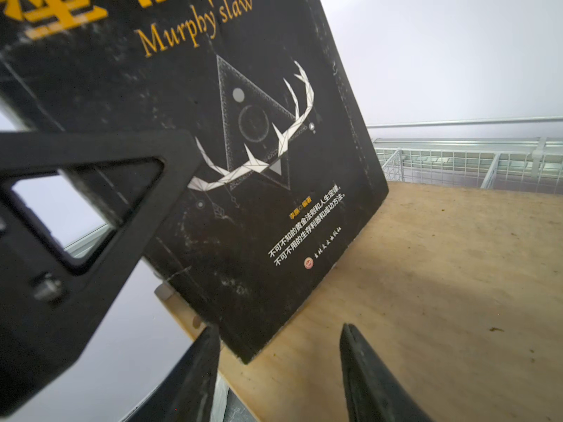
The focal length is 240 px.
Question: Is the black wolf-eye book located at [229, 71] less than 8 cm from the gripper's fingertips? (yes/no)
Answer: No.

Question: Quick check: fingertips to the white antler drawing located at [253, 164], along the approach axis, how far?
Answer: Ignoring sideways offset, the white antler drawing located at [253, 164] is ahead of the fingertips along the approach axis by 2.1 in.

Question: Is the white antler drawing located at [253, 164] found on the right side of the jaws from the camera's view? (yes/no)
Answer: No.

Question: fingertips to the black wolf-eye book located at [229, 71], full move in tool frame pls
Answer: The fingertips will meet the black wolf-eye book located at [229, 71] after a gripper-frame move of 0.8 in to the left, 3.5 in up and 2.5 in forward.

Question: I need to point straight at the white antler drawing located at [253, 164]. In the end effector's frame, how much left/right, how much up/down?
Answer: To line the gripper up with the white antler drawing located at [253, 164] in its own frame, it should move 0.4 in to the left and 2.0 in up.

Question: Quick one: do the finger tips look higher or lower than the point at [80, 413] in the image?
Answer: The finger tips are higher in the image.

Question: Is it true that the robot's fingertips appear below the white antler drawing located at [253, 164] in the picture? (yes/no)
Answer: Yes.

